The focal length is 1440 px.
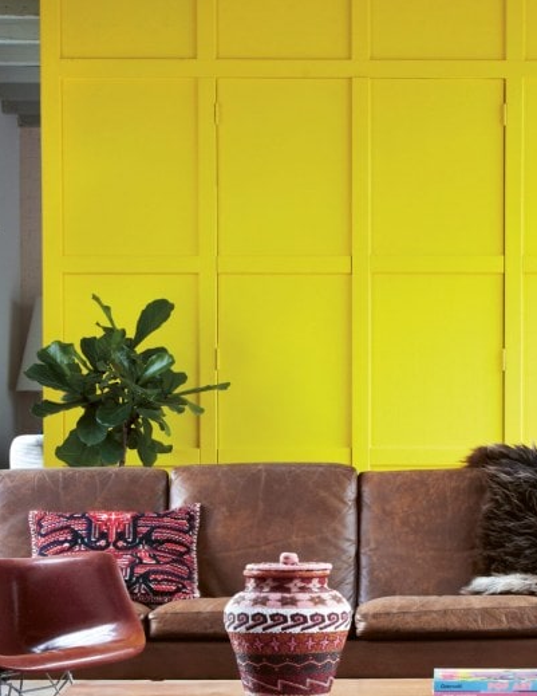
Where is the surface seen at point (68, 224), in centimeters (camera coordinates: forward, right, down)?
(686, -93, -57)

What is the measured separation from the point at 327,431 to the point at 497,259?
1.14 meters

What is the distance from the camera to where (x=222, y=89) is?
6.86m

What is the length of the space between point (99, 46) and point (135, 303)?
1215 mm

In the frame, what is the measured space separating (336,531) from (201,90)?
2.82 metres

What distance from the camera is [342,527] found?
4.77 m

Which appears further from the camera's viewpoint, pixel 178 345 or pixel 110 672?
pixel 178 345

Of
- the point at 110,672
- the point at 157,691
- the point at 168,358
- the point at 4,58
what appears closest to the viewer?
the point at 157,691

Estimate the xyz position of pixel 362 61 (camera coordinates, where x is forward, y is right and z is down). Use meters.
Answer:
(6.82, 0.44, -1.34)

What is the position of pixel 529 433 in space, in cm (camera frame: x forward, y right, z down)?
(676, 123, 40)

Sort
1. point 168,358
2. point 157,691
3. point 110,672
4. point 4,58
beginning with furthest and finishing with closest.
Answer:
1. point 4,58
2. point 168,358
3. point 110,672
4. point 157,691

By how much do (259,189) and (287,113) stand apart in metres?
0.38

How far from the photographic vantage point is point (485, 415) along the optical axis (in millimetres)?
6749

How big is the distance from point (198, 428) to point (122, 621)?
3.05 metres

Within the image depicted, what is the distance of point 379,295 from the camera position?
268 inches

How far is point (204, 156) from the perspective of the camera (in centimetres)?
683

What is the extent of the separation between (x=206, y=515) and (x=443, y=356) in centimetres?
229

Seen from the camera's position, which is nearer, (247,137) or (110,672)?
(110,672)

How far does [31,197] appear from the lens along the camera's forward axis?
11.6m

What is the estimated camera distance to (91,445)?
6.12 m

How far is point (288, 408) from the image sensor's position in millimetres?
6844

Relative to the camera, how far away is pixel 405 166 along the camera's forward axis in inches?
267

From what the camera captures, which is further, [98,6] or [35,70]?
[35,70]
